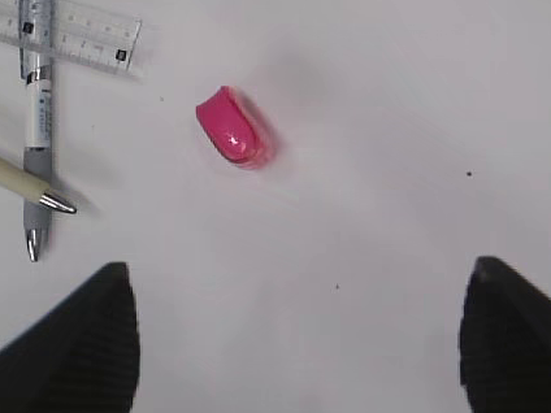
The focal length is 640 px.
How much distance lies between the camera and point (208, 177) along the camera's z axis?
1.029 ft

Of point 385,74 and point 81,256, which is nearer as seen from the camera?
point 385,74

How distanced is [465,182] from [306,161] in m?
0.075

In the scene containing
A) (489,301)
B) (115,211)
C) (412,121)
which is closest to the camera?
(489,301)

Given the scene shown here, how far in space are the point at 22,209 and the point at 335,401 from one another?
18.0cm

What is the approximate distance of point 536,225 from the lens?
0.289m

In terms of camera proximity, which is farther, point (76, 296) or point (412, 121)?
point (412, 121)

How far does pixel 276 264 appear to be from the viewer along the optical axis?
310mm

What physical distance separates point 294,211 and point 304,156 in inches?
1.05

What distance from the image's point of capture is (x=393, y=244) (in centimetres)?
30.0

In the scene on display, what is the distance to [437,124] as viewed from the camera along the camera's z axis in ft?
0.963

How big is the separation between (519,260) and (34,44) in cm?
25.3

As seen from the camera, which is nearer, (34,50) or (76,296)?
(76,296)

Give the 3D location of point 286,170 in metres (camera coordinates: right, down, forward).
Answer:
(0.005, -0.017, 0.307)

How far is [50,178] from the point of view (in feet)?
1.060

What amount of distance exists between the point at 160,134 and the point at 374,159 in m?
0.106

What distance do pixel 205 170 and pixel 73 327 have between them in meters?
0.221

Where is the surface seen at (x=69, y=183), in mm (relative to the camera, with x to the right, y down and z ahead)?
(-103, -12, 326)

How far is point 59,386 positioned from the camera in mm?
88

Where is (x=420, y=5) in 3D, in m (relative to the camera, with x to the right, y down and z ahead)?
(0.068, -0.095, 0.292)

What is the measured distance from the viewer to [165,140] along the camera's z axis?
316 mm

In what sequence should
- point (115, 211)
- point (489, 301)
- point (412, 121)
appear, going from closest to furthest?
point (489, 301), point (412, 121), point (115, 211)

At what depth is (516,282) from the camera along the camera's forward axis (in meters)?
0.106
